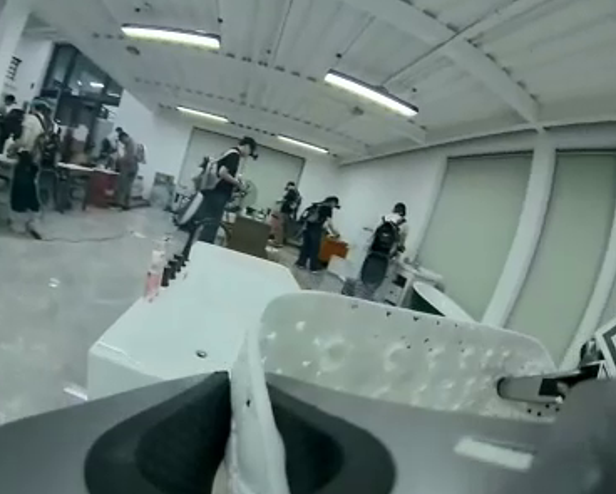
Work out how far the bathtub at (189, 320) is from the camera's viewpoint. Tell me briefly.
0.76 m, roughly.
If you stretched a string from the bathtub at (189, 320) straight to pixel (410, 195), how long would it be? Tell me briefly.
It comes to 4.47 m.
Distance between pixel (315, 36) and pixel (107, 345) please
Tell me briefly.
Just about 3.23 m.
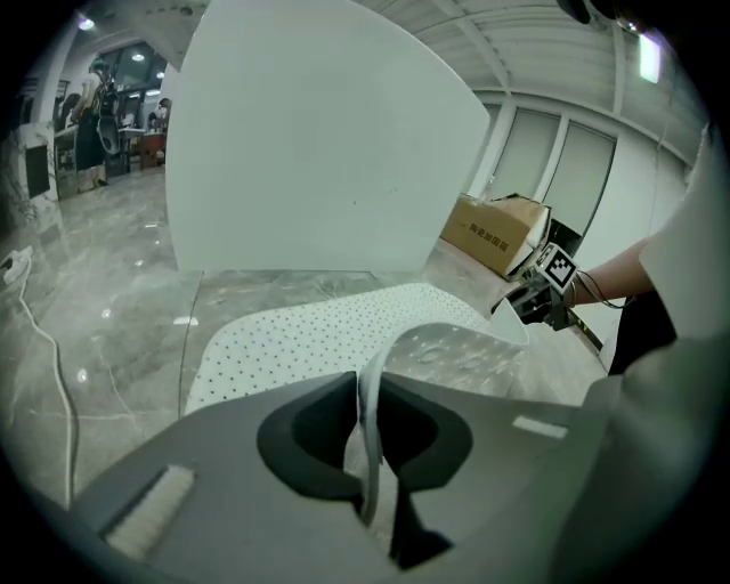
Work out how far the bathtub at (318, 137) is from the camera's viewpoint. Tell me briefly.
0.24 m, roughly.
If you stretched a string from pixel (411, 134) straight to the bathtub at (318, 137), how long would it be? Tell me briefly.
It comes to 0.20 m.
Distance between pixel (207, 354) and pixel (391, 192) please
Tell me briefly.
Just about 0.45 m.
